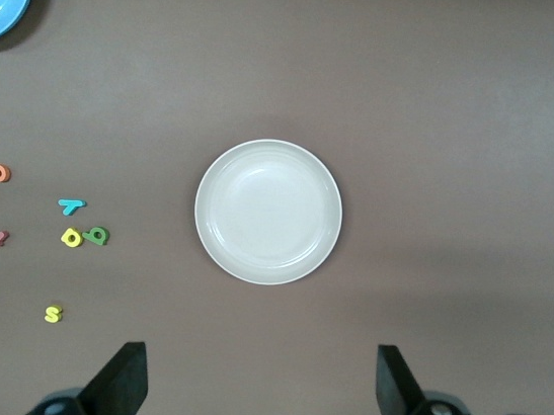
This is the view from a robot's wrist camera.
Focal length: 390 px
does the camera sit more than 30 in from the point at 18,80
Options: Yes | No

No

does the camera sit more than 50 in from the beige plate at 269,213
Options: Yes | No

No

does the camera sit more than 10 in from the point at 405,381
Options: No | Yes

No

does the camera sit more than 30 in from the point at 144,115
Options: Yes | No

No

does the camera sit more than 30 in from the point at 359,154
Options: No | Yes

No

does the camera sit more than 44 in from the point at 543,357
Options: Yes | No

No

